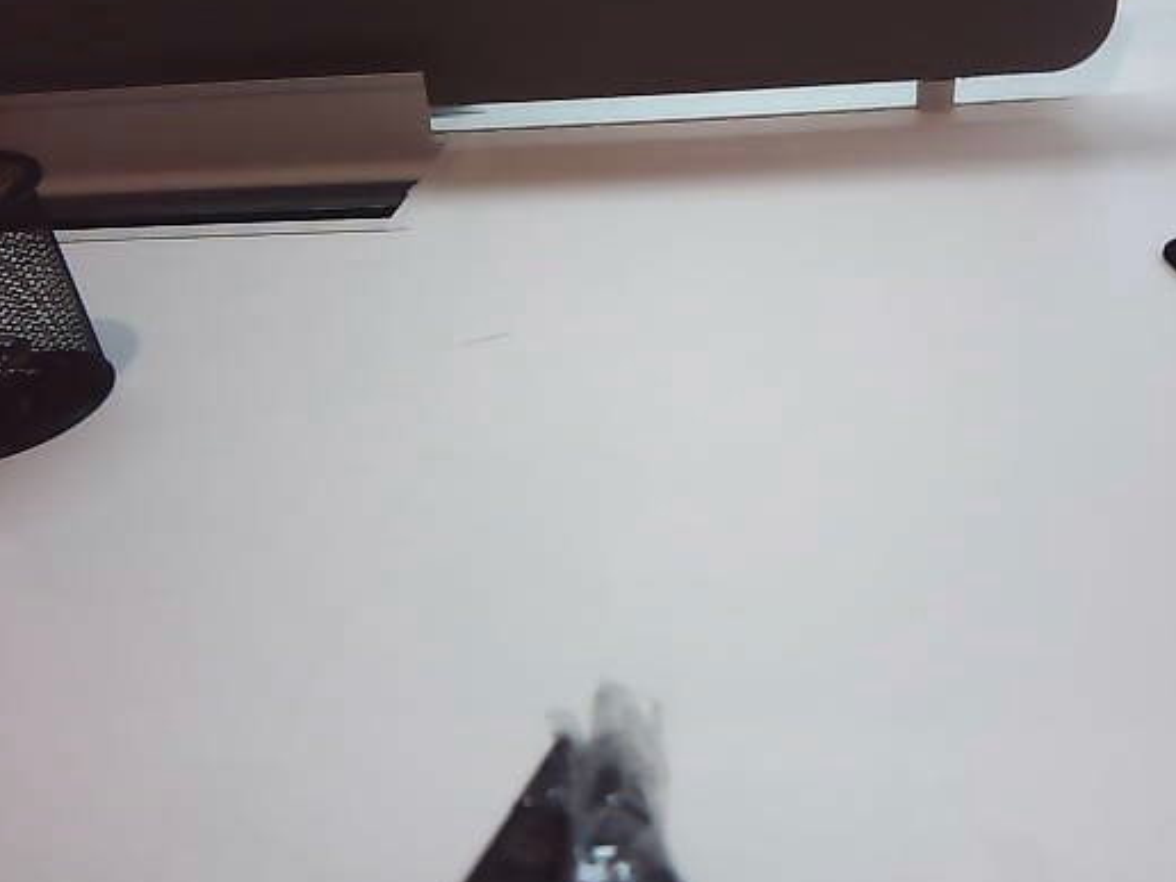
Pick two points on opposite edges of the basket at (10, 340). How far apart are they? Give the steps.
True size ≈ 11.5 cm
Edges: (29, 158), (29, 447)
Size in pixels = 447 - 158 = 289 px
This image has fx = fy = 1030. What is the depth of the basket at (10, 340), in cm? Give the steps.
Distance = focal length · true size / size in pixels = 1030 · 11.5 / 289 = 41.0 cm
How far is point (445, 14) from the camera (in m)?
0.648
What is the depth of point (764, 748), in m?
0.269
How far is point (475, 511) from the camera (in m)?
0.359
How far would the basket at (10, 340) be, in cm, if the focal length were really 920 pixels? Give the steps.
Distance = focal length · true size / size in pixels = 920 · 11.5 / 289 = 36.6 cm
